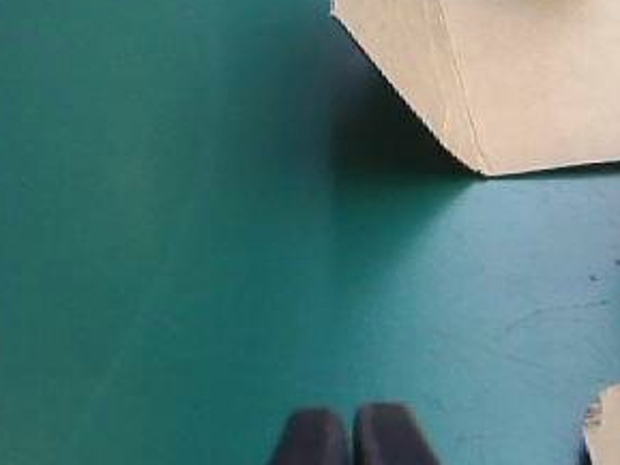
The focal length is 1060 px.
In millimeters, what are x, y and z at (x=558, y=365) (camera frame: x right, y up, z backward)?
(82, -44, -350)

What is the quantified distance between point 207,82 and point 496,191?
0.15 metres

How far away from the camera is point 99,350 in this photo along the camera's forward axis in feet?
1.22

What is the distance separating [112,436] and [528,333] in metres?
0.14

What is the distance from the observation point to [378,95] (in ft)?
1.58

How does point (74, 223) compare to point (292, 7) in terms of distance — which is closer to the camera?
point (74, 223)

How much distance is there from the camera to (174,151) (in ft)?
1.50

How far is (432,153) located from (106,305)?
150mm

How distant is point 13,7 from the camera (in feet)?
1.87

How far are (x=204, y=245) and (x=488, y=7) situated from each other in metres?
0.22

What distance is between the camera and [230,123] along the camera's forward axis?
0.47m

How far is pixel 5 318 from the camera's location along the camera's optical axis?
0.39 meters

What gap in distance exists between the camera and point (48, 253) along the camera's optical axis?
41.3 centimetres

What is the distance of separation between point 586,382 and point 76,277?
18.9 centimetres

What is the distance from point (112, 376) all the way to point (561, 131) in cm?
21.5

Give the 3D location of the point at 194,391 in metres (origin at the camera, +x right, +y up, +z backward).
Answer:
(-0.038, -0.053, -0.354)

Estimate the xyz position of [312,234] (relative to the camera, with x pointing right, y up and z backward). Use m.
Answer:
(0.001, -0.001, -0.410)

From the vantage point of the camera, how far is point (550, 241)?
397mm

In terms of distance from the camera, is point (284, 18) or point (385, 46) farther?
point (284, 18)

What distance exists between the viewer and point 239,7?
55.3cm
